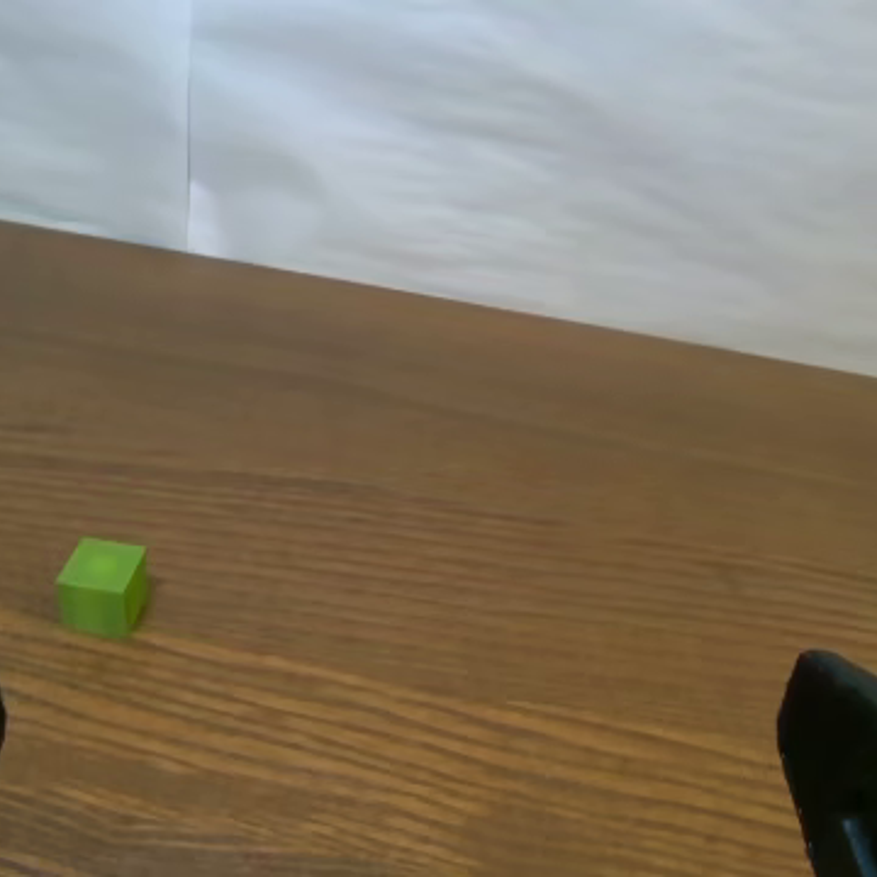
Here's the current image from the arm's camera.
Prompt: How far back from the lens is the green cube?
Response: approx. 12.0 inches

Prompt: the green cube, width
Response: approx. 1.4 inches

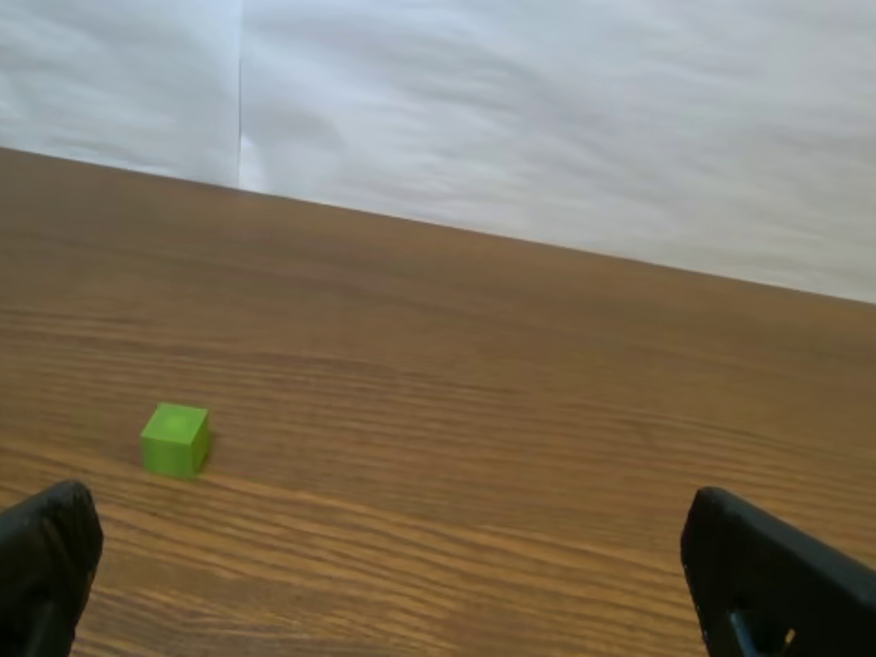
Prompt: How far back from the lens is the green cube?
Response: approx. 11.9 inches

